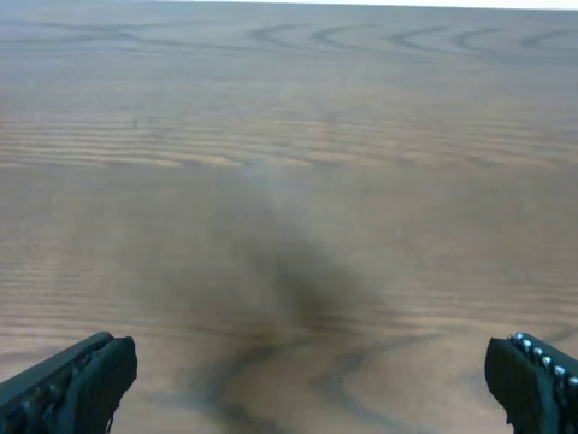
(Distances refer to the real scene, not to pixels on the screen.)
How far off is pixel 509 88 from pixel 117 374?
54.5 cm

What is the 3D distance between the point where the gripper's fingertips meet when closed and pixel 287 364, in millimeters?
209

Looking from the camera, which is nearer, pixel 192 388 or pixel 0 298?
pixel 192 388

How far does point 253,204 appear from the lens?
0.377m

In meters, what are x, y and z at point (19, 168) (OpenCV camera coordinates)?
(-0.269, -0.049, 0.407)

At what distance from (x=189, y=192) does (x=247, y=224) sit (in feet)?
0.231

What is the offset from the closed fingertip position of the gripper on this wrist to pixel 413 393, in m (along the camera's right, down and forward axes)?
(0.085, 0.093, 0.180)

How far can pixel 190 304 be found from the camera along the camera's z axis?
318 millimetres

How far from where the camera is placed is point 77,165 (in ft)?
1.340

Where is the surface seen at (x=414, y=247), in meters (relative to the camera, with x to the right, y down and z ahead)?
(0.114, 0.028, 0.346)

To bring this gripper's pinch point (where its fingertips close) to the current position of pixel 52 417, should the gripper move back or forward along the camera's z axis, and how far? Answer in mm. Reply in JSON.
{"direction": "back", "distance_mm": 27}

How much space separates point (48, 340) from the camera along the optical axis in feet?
0.996

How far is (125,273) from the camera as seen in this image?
0.336 metres

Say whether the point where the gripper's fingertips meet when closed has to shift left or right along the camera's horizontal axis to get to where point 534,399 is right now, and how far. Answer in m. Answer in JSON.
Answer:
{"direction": "right", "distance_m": 0.043}

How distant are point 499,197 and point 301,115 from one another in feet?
0.757

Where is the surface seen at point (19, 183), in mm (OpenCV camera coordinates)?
(-261, -32, 395)

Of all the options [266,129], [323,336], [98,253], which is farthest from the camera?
[266,129]

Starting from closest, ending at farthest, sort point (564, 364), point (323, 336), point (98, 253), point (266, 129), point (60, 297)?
point (564, 364) < point (323, 336) < point (60, 297) < point (98, 253) < point (266, 129)

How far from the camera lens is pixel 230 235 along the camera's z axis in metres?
0.357

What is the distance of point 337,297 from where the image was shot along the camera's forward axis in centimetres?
32.0

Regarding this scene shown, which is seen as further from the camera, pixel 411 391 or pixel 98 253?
pixel 98 253

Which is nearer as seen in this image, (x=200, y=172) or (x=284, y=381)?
(x=284, y=381)

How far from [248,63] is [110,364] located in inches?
19.12

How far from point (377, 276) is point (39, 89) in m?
0.451

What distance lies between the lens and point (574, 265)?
0.333 metres

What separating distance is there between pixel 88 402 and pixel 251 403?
0.218 meters

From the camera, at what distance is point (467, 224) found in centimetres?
36.0
